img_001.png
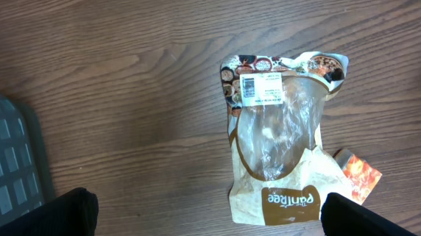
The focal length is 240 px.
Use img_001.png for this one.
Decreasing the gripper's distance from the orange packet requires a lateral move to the right.
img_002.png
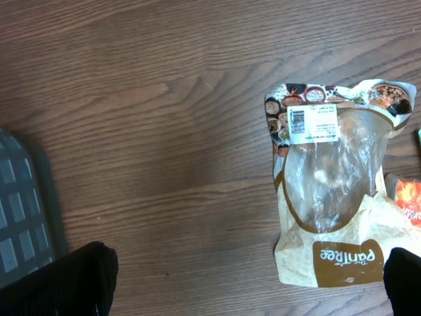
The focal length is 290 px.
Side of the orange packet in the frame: right.
